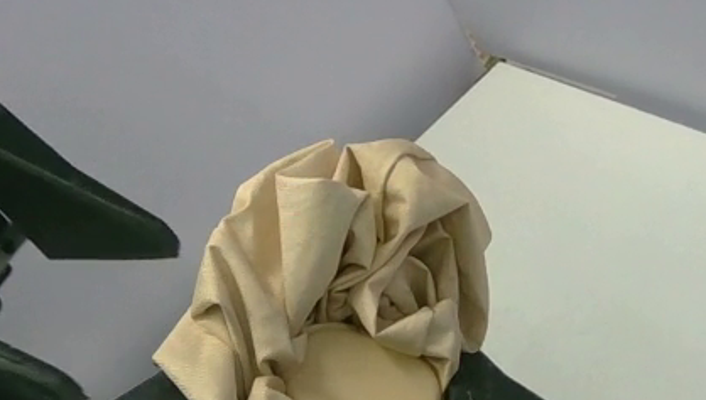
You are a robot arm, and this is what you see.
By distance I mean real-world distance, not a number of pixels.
the spot at (245,267) / the spot at (7,245) distance - 20.5 cm
distance the spot at (102,75) to the spot at (266,22) - 17.5 cm
the spot at (56,2) depth value - 66.7 cm
the spot at (220,147) camera range - 79.9 cm
the spot at (245,267) depth (from camera) - 10.4 cm
